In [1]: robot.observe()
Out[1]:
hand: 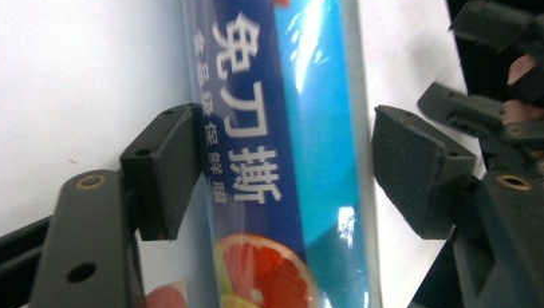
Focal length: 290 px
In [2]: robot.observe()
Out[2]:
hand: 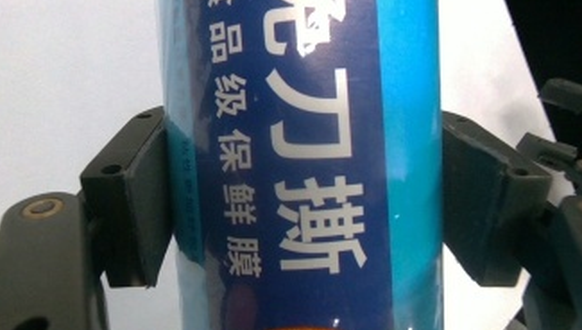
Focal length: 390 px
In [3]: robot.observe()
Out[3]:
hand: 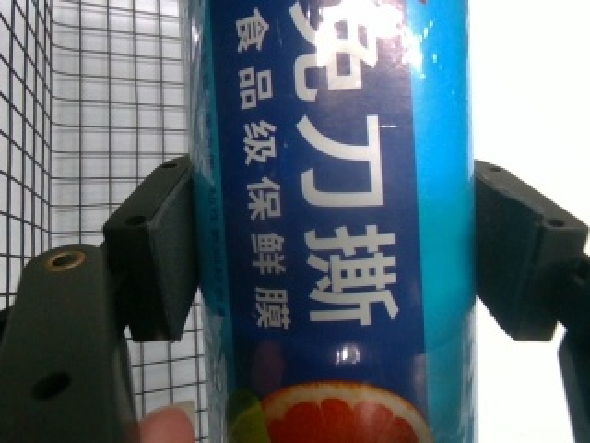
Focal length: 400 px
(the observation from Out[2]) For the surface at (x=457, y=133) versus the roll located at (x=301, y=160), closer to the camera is the roll located at (x=301, y=160).
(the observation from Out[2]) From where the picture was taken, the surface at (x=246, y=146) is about 7.3 cm away.
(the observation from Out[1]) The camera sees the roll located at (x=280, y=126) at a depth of 7.5 cm.
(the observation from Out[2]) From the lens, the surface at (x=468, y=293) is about 33.6 cm away.
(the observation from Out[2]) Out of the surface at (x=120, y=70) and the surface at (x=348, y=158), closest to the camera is the surface at (x=348, y=158).
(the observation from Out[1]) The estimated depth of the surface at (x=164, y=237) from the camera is 8.0 cm.
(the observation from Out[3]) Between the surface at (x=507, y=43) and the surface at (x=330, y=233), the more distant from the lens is the surface at (x=507, y=43).
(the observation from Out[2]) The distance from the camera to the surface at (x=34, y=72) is 17.3 cm.
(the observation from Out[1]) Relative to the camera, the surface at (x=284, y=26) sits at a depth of 7.1 cm.
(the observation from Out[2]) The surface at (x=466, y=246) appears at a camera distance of 9.2 cm.
